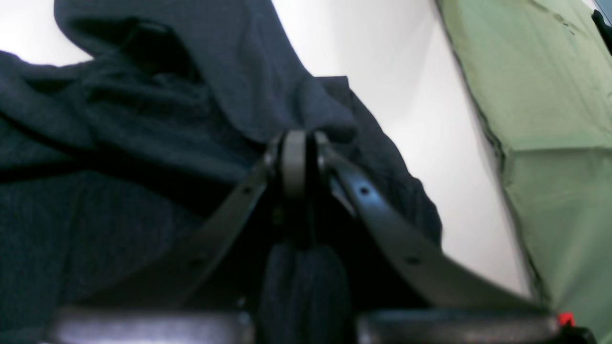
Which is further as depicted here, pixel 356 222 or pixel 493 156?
pixel 493 156

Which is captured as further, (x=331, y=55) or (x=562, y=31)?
(x=562, y=31)

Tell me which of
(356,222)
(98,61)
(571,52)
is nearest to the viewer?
(356,222)

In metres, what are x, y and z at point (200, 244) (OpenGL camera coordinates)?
(-0.025, -0.017, -0.063)

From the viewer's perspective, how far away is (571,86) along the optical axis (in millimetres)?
361

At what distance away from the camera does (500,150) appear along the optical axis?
252 millimetres

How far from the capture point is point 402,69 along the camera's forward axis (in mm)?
250

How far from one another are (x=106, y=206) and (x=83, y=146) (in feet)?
0.10

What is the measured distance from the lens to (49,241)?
116 millimetres

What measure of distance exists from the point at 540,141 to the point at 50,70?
1.347 ft

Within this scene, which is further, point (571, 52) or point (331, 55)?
point (571, 52)

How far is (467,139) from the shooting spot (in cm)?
24.7

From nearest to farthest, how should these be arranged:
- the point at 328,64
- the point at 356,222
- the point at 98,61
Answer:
the point at 356,222 → the point at 98,61 → the point at 328,64

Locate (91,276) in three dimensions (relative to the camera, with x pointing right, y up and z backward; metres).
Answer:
(-0.097, -0.047, -0.117)

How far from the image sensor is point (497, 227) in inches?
8.71

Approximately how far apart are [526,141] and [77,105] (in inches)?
14.66

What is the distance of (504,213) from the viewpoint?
23.0cm

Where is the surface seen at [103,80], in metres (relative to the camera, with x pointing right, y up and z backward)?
(-0.106, 0.048, -0.136)

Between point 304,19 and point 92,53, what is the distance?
0.522ft

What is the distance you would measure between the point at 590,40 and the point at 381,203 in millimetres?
667

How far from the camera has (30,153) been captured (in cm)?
12.1

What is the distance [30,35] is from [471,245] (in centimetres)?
32.5

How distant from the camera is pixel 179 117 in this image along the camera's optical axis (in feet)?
0.49
